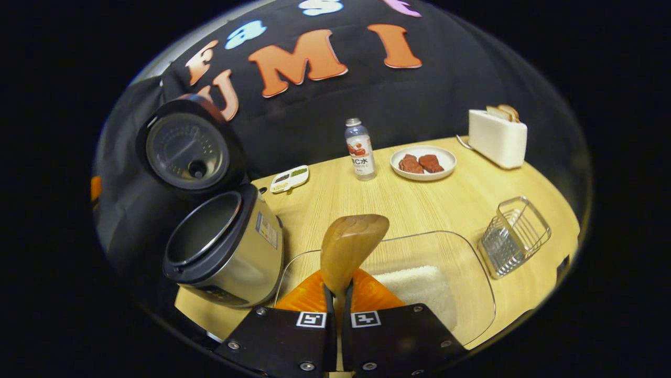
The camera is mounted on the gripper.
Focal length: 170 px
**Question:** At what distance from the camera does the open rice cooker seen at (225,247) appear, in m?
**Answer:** 0.158 meters or so.

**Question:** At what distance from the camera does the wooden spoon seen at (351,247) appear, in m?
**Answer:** 0.084 meters or so.

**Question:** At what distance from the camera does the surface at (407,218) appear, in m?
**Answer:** 0.316 meters or so.

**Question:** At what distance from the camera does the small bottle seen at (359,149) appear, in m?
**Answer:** 0.429 meters or so.

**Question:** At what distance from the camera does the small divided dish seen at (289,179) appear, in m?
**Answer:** 0.634 meters or so.

